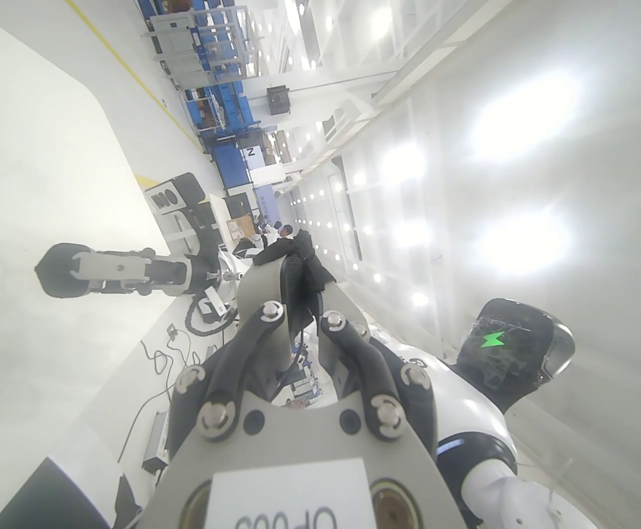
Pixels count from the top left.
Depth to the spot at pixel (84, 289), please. 0.21 m
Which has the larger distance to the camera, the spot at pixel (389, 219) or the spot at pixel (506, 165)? the spot at pixel (389, 219)
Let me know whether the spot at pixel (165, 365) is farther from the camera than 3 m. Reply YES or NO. NO
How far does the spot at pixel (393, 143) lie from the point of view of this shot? 5.21 m
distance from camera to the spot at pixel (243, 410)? 0.06 m
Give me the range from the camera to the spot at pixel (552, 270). 3.02 m
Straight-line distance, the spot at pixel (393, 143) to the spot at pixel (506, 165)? 2.53 m
